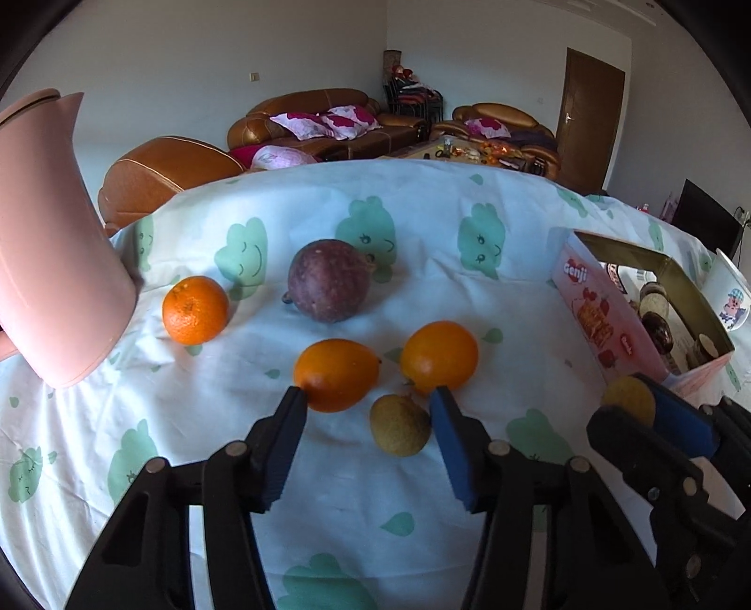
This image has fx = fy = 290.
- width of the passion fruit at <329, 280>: 46 mm
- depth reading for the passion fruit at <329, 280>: 147 mm
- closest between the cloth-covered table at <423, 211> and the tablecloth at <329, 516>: the tablecloth
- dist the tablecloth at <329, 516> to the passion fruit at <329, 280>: 114 mm
